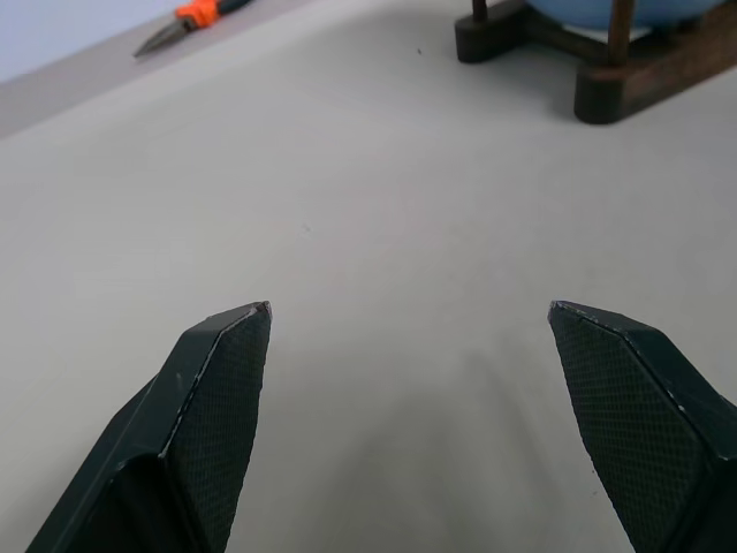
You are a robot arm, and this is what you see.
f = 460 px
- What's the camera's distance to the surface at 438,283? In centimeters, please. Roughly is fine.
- It's roughly 15 cm from the lens.
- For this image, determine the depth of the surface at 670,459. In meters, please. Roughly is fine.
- About 0.06 m.
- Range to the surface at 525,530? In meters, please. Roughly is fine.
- Its depth is about 0.09 m.
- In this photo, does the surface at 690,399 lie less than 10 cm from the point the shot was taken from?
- Yes.
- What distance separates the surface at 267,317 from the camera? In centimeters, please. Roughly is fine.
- Close to 10 cm.
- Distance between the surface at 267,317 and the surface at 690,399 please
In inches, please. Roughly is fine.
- Approximately 3 in.
